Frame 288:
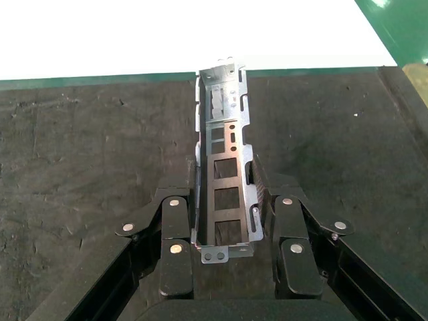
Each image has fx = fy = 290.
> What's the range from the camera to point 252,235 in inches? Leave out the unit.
5.6
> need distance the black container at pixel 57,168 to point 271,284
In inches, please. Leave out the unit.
6.5
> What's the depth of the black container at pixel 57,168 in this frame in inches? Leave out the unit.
8.0
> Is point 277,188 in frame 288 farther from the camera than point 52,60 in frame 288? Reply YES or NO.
NO
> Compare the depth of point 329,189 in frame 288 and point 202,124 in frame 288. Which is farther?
point 329,189 in frame 288
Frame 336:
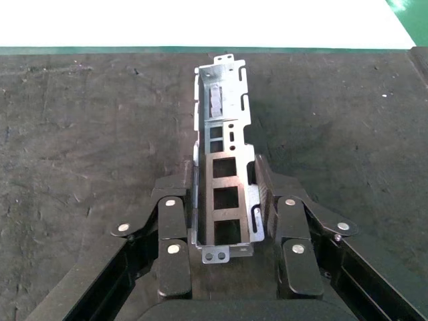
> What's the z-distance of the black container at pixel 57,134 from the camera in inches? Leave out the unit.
7.5
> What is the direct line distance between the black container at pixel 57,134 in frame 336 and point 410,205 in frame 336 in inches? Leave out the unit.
9.7
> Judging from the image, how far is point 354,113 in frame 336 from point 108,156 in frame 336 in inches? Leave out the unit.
7.7
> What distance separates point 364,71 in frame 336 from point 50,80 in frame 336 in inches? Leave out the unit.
10.6
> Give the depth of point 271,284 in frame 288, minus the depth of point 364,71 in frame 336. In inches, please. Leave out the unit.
-3.5
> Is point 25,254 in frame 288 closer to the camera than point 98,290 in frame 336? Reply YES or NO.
NO
